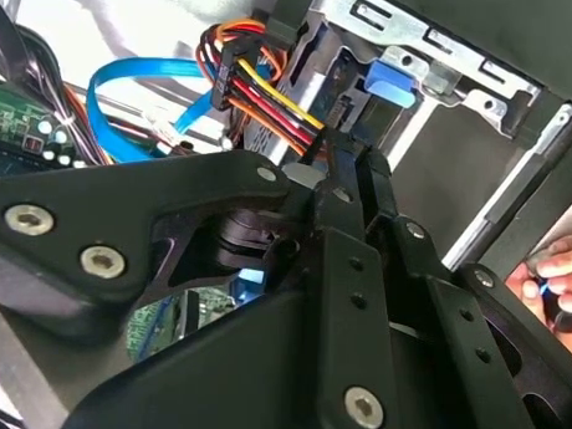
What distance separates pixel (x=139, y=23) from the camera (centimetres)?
Depth: 29.3 centimetres.
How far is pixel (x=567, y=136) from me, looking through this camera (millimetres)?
165 millimetres.
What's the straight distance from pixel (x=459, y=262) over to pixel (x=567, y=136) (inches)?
Around 2.5 inches, point to point.
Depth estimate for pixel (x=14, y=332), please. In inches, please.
The camera is 2.7 inches from pixel (x=14, y=332).
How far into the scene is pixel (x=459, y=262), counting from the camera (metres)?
About 0.196 metres from the camera.
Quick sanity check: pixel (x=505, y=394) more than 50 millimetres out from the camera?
Yes.
